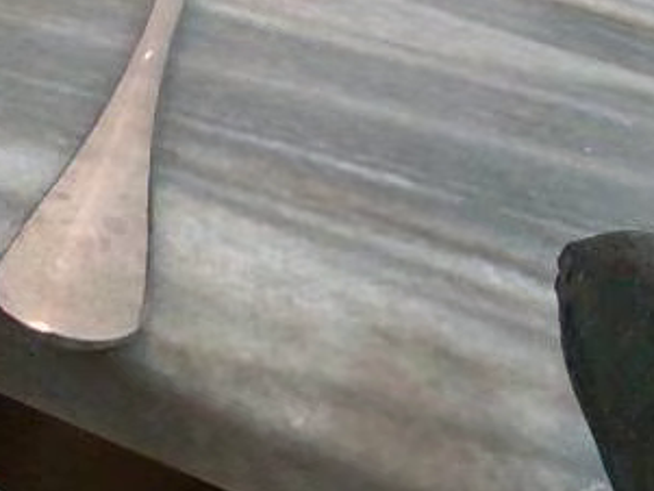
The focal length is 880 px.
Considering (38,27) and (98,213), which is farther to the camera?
(38,27)

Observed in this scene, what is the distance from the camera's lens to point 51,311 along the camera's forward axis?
4.30 inches

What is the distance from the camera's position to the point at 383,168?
16.2cm

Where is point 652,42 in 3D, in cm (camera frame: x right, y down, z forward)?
(9.3, -5.9, 27.2)

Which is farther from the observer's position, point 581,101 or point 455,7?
point 455,7

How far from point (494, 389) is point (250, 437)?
0.033 m

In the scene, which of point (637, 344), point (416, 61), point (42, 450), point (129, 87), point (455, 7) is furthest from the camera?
point (455, 7)

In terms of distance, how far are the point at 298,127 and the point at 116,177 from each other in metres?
0.043

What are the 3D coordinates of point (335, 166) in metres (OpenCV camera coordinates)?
(0.001, -0.014, 0.158)

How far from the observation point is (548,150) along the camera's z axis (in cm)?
19.0

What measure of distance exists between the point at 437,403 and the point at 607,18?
197mm

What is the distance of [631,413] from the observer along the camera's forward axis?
0.095 m

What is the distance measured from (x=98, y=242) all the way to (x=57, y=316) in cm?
1.4

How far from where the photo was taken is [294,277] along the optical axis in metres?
0.128

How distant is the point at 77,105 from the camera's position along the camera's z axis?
14.6 centimetres

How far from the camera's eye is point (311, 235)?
0.138 m

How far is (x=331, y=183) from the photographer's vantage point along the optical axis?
152 millimetres

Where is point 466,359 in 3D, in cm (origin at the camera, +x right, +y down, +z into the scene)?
(1.8, 1.5, 12.6)

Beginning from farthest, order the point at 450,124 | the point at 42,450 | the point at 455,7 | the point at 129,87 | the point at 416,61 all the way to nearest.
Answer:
the point at 455,7 > the point at 416,61 > the point at 450,124 > the point at 129,87 > the point at 42,450

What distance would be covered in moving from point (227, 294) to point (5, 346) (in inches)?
1.20

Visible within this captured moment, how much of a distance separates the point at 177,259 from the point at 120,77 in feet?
0.167

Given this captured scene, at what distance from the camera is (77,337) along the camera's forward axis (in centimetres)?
10.8

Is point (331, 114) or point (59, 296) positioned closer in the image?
point (59, 296)
